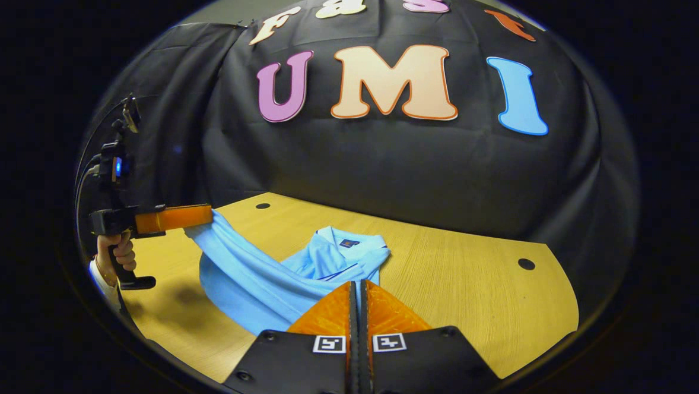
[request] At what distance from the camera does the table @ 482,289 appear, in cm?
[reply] 24.4 cm.
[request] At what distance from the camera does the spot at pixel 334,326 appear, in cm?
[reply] 7.4 cm.
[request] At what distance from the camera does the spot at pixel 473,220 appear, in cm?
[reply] 46.5 cm.
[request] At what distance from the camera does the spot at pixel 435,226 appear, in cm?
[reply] 52.3 cm.
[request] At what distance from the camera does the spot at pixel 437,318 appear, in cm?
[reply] 20.3 cm.
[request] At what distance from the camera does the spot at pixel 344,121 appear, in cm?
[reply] 52.2 cm.
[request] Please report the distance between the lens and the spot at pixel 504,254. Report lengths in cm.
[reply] 34.1 cm.
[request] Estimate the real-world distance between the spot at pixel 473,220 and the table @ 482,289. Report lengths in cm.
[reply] 27.7 cm.
